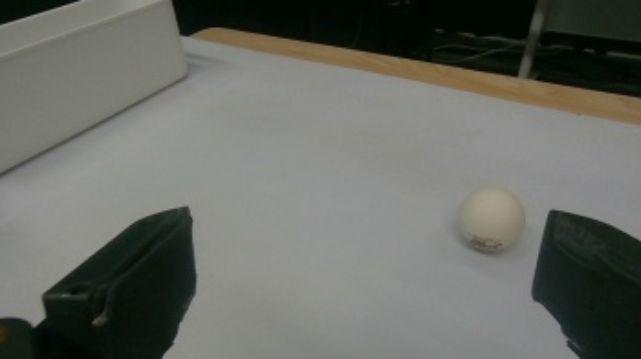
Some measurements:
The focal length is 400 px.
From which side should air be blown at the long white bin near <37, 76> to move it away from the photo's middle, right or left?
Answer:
right
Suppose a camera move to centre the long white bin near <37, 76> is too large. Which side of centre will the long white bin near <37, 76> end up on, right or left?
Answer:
right
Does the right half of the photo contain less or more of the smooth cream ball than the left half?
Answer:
more
